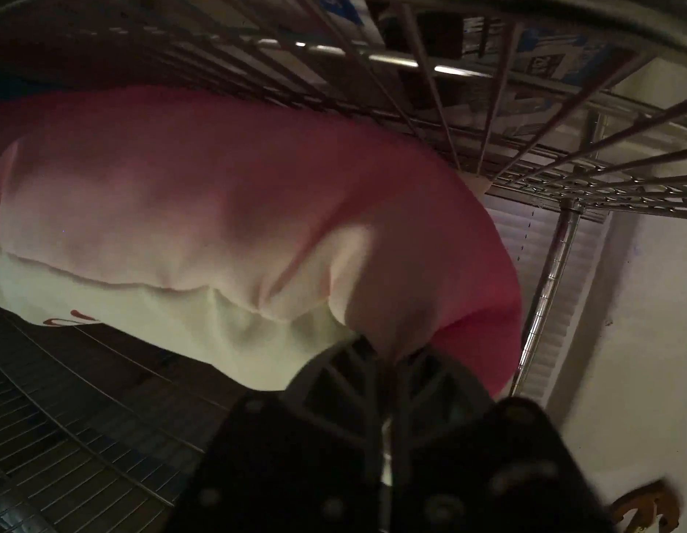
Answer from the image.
point x=584, y=314 distance to camera: 50.6 centimetres
camera range to point x=533, y=222: 55.1 centimetres
point x=638, y=89 z distance from camera: 39.5 centimetres
